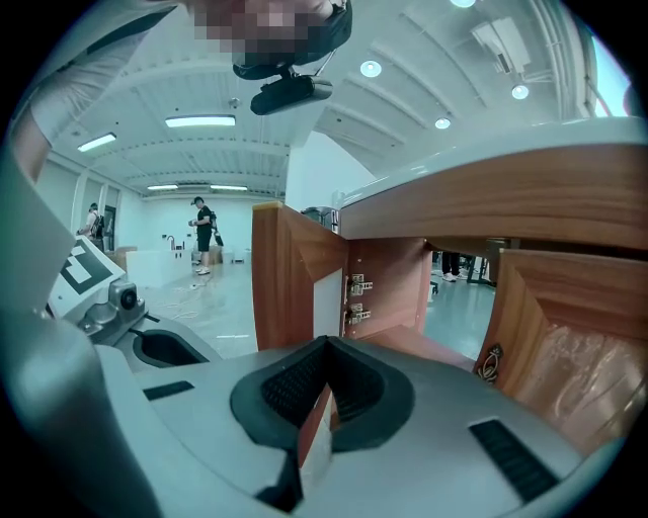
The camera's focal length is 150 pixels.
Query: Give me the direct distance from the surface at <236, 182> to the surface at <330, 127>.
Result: 484 centimetres.
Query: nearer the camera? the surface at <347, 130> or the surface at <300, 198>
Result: The surface at <300, 198>.
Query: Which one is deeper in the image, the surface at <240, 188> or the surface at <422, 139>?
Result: The surface at <422, 139>.
